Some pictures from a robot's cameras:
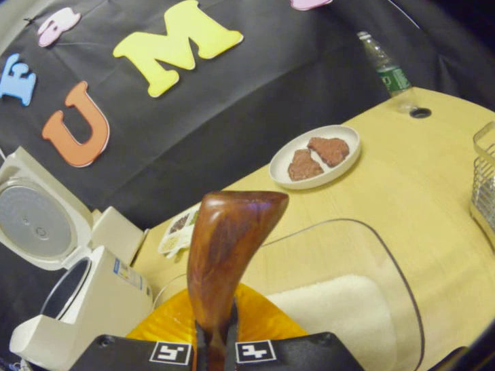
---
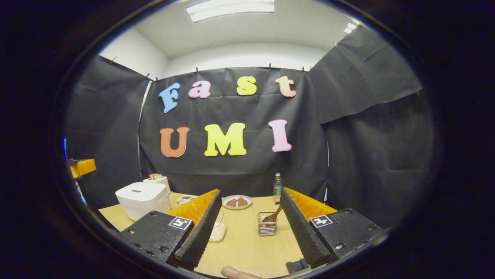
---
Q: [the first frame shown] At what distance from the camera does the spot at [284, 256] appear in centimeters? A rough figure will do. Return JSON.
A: {"answer_cm": 29}
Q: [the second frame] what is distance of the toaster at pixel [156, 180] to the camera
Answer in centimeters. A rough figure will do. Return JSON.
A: {"answer_cm": 67}
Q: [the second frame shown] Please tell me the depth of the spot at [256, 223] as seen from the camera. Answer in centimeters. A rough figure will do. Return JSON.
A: {"answer_cm": 47}
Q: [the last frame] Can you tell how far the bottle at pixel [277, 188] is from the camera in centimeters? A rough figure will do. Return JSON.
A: {"answer_cm": 73}
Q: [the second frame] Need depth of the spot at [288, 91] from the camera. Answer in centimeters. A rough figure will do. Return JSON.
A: {"answer_cm": 113}
